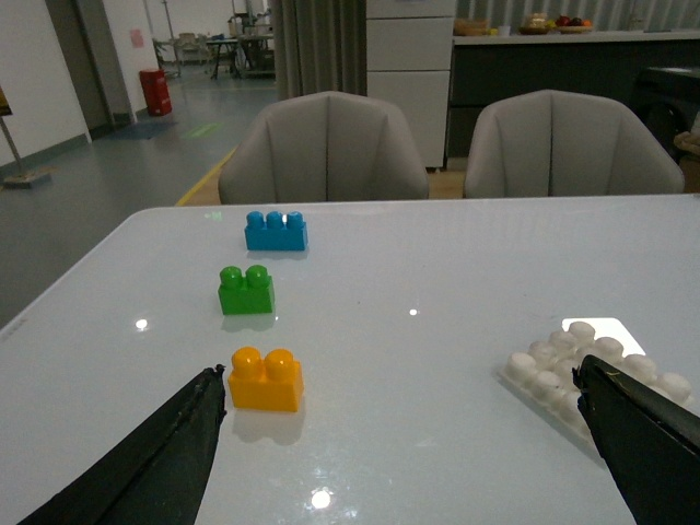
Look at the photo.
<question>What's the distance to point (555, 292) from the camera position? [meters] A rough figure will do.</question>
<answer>About 0.59 m</answer>
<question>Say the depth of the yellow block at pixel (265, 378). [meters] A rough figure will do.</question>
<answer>About 0.40 m</answer>
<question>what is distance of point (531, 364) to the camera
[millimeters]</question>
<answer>About 428 mm</answer>
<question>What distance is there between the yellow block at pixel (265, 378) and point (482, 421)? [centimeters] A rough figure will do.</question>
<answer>About 20 cm</answer>
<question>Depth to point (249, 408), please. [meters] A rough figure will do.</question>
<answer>About 0.42 m</answer>
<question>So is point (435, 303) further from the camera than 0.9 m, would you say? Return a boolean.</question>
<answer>False</answer>
